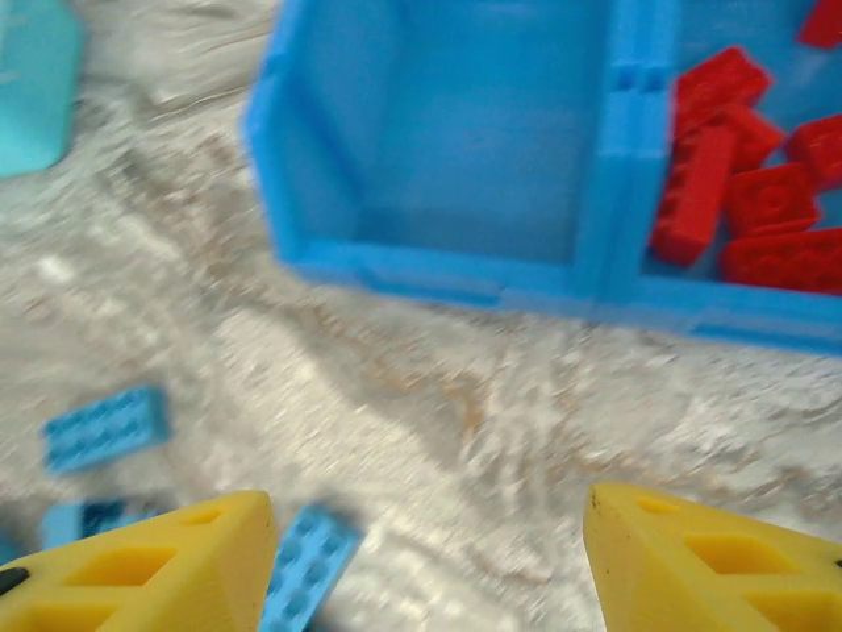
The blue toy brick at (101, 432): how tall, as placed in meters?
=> 0.022 m
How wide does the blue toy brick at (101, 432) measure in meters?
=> 0.032 m
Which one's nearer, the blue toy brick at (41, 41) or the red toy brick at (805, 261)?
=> The red toy brick
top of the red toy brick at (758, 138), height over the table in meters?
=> 0.035 m
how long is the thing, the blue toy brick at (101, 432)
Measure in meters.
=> 0.066 m
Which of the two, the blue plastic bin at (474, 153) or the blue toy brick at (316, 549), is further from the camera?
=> The blue plastic bin
